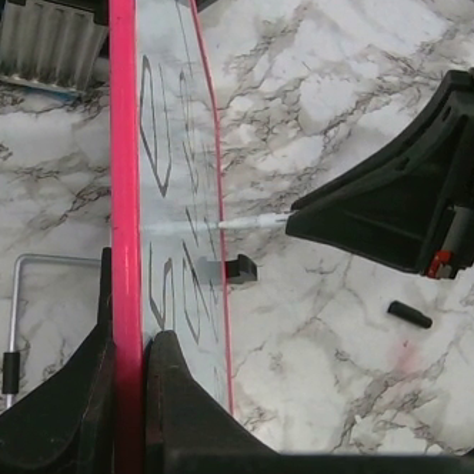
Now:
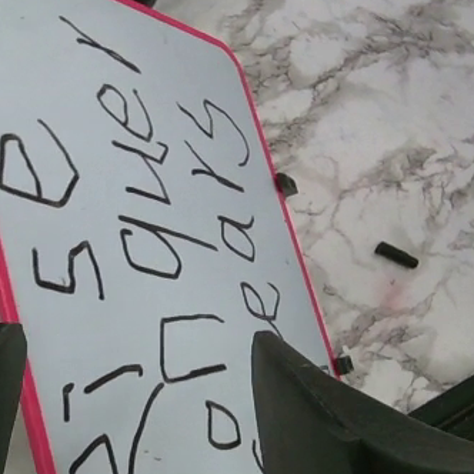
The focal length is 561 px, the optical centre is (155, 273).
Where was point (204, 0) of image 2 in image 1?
[210, 39]
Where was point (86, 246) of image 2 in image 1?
hidden
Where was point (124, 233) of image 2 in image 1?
hidden
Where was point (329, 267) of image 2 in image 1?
[341, 330]
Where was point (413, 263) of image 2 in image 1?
[426, 322]
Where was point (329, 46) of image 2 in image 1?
[340, 87]
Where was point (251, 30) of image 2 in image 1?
[260, 71]
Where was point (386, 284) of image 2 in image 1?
[399, 346]
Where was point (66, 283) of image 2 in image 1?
hidden
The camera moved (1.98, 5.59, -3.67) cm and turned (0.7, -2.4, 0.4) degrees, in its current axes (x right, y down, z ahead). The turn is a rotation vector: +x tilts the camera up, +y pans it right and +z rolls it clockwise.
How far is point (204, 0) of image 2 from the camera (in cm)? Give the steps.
In image 1: (210, 39)
Lens distortion: small
With the camera's turn undone = (210, 39) rotated by (-0.7, 2.4, -0.4) degrees = (232, 45)
Shift in y = 45 − 0 = 45 px
Pixels from centre = 45 − 273 = -228 px
Depth = (focal length × move down − pixels from centre × move ahead) ÷ shift = (561 × 5.59 − (-228) × (-3.67)) ÷ 45 = (3135.99 − 836.76) ÷ 45 = 2299.23 ÷ 45 = 51.1 cm
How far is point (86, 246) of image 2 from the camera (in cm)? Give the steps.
In image 1: hidden, so can't triangulate
Depth ≈ 27.0 cm
